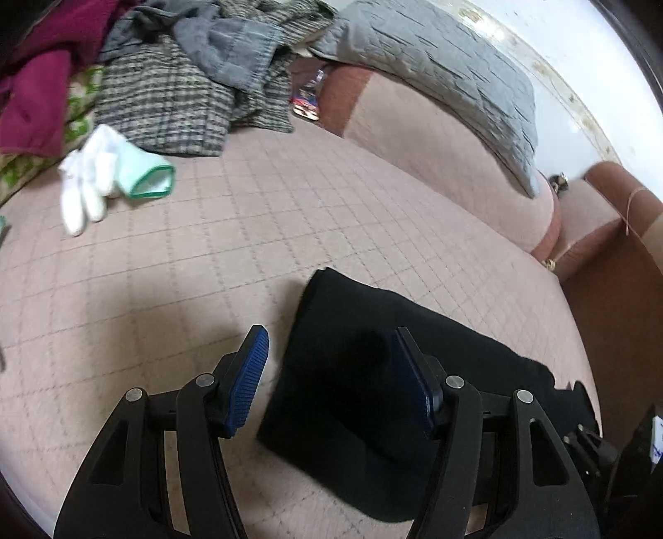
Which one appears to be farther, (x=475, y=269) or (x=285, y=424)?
(x=475, y=269)

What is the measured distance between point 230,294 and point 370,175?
322mm

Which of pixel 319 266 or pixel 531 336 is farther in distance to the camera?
pixel 531 336

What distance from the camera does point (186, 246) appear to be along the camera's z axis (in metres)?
0.174

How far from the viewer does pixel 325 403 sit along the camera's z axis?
0.135 metres

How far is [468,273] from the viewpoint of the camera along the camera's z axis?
32.5 centimetres

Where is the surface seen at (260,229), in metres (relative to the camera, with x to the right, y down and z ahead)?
(-0.060, -0.038, 0.220)

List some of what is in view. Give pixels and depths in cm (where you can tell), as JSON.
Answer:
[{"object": "grey quilted pillow", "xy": [434, 70], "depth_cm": 39.0}, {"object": "white glove", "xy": [91, 174]}]

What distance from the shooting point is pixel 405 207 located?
0.366m

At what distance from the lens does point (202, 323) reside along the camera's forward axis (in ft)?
0.473

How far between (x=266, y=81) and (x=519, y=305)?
56.4 cm

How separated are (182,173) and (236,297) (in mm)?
162

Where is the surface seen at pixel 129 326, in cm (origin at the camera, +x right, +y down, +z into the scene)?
(-12.0, 3.3, 11.8)

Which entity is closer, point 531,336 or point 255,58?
point 255,58

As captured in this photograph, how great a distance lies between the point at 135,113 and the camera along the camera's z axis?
0.193m

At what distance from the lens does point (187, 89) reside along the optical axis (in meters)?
0.216

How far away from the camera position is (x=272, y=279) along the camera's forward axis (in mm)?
191

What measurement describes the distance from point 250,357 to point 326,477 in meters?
0.087
